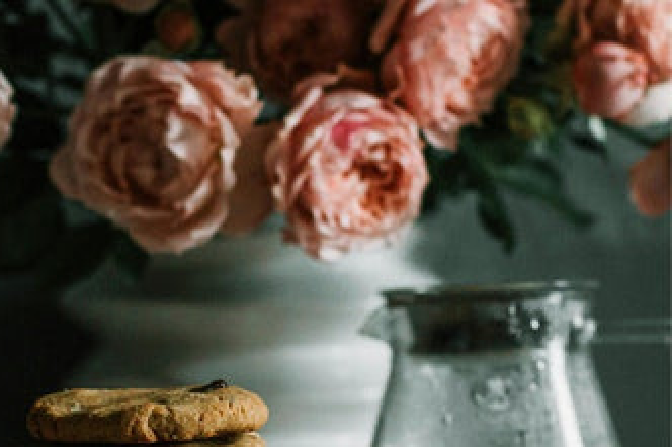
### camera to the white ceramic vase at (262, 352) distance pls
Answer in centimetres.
That's 98 centimetres.

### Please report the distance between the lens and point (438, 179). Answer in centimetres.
Around 97 centimetres.

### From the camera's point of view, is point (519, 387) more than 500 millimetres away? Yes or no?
yes

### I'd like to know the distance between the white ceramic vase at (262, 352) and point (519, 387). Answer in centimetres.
~13 centimetres

